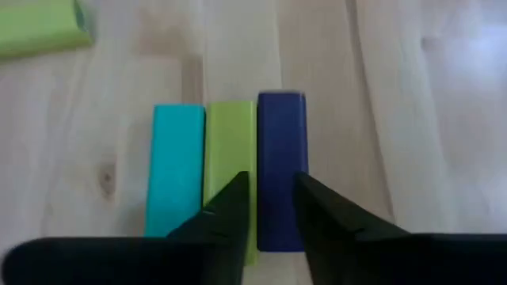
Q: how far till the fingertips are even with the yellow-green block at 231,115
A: 2.8 centimetres
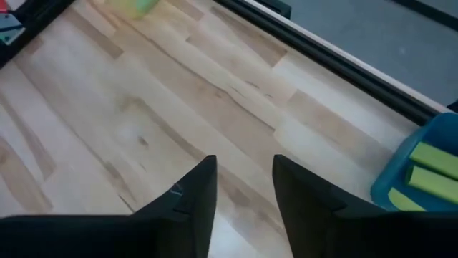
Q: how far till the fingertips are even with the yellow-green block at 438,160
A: 15.9 centimetres
